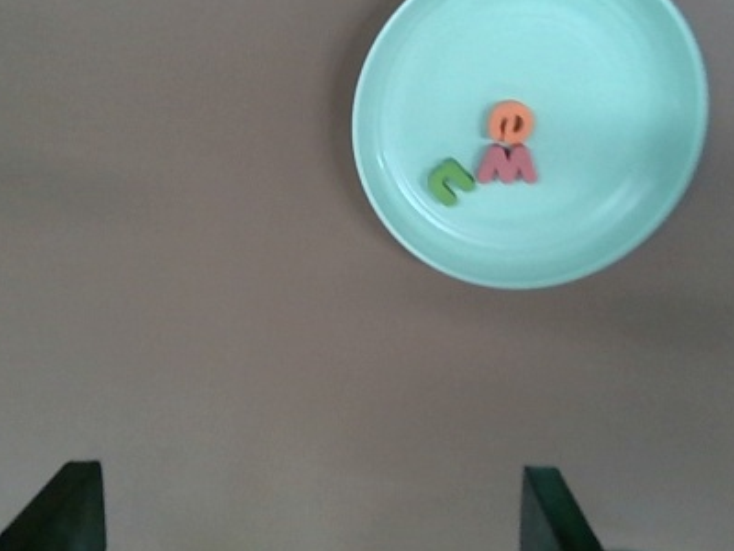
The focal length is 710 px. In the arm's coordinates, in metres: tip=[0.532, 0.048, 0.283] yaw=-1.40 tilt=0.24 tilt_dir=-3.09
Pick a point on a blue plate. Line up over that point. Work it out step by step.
Blue plate: at (555, 28)
Where the gripper would land: (355, 165)
Error right in the image ≈ 0.114 m
Error up in the image ≈ 0.075 m
Image right, in the arm's axes = (cos(yaw), sin(yaw)) = (cos(-1.40), sin(-1.40)) = (0.170, -0.985)
Image up, in the arm's axes = (-sin(yaw), cos(yaw)) = (0.985, 0.170)
Move = error right × image right + error up × image up = 0.114 × (0.170, -0.985) + 0.075 × (0.985, 0.170) = (0.093, -0.100) m
New position = tip + move = (0.532, 0.048) + (0.093, -0.100) = (0.625, -0.052) m
Length of the move = √(0.093² + (-0.100)²) = 0.137 m
Lined up before moving (within 0.02 m)? 0.137 ≥ 0.02, so no
